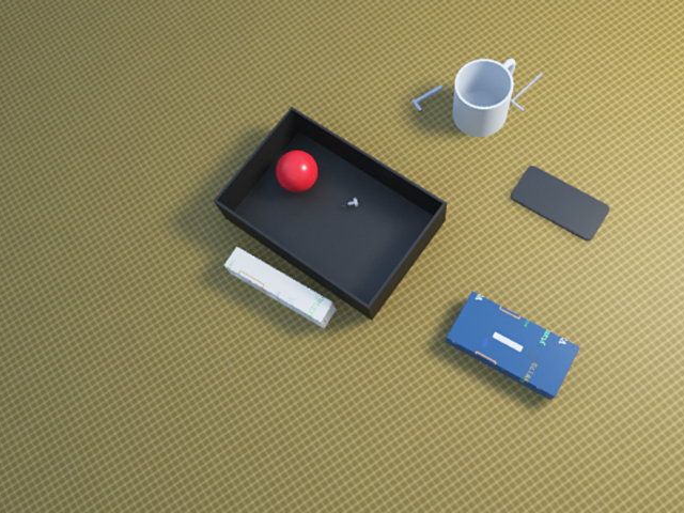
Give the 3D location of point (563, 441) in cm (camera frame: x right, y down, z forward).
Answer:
(31.5, 26.3, 97.5)

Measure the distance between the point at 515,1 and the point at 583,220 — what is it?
43.1 cm

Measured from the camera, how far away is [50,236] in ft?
3.829

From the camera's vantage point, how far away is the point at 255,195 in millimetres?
1149

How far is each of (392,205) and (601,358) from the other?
1.289ft

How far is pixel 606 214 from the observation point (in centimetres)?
106.8

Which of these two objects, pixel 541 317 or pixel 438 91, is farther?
pixel 438 91

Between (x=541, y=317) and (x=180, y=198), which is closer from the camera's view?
(x=541, y=317)

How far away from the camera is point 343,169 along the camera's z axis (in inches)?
45.15

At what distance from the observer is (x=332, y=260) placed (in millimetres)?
1097

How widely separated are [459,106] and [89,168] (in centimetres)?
64.1

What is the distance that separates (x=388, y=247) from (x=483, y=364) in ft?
0.767

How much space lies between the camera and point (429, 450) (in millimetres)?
990

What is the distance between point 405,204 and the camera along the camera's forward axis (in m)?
1.115

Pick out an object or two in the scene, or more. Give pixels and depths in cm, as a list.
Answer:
- box (512, 345): 99.0 cm
- ball (296, 171): 108.5 cm
- mug (482, 92): 116.5 cm
- phone (560, 203): 108.2 cm

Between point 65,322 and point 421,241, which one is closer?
point 421,241

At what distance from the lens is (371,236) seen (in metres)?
1.103

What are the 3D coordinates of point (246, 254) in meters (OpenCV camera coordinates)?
(-0.148, -0.003, 1.071)
